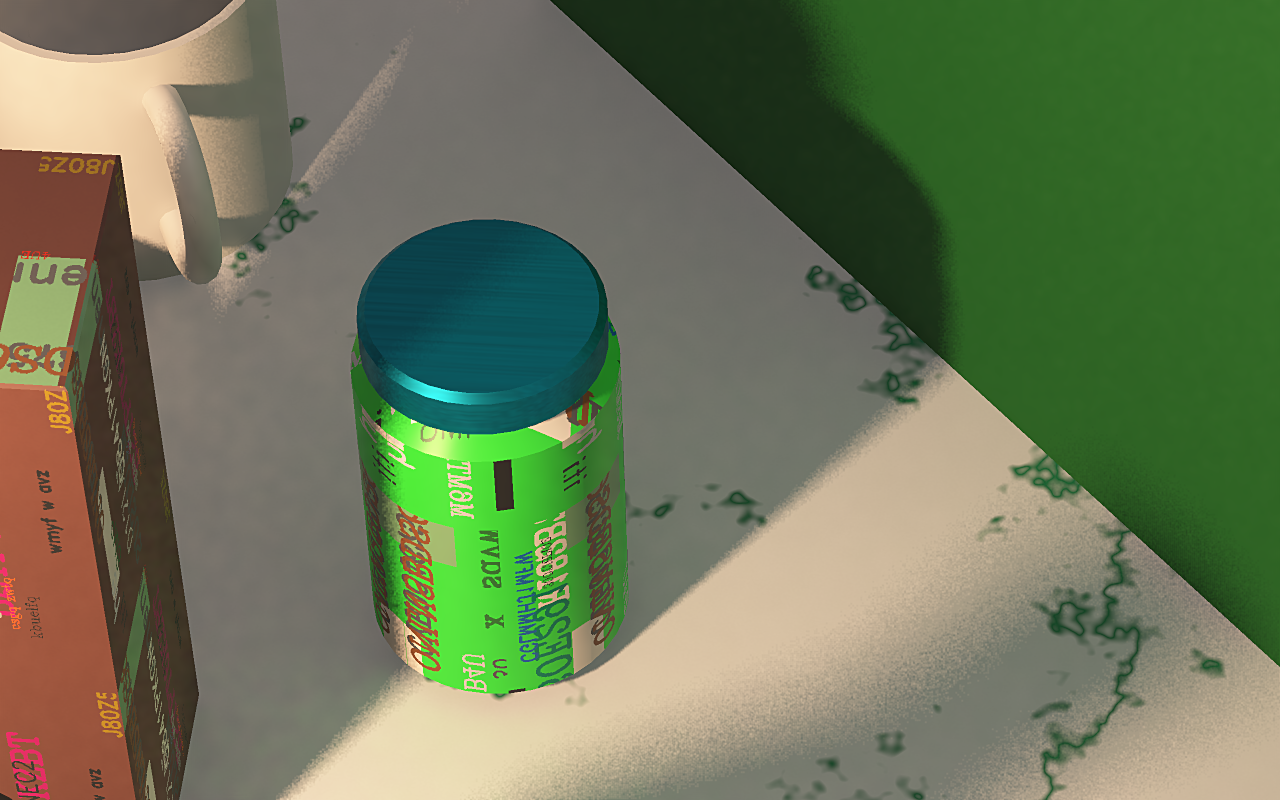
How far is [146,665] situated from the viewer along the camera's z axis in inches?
45.99

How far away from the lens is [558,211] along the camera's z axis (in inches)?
53.59

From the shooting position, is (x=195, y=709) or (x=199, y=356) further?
(x=199, y=356)

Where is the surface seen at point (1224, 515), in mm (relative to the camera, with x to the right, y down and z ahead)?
(150, 30, 1234)

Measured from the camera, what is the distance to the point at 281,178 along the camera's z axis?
1.360 m

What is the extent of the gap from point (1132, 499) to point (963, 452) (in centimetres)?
5.3

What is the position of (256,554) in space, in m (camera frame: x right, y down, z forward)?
(-0.102, 0.041, 1.281)

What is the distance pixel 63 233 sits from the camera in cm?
108.2

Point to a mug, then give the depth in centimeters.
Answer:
(158, 113), 128.5 centimeters

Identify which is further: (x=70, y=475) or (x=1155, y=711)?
(x=1155, y=711)

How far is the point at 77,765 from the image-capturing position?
1155 mm

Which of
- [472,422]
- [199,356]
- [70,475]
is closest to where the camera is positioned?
[70,475]

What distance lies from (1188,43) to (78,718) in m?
0.307

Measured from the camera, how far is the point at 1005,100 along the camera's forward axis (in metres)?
1.223

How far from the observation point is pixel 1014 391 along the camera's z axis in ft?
4.251

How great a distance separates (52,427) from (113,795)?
13.5cm

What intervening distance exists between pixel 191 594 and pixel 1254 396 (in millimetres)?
287

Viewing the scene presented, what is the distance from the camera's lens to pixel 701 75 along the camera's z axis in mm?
1359
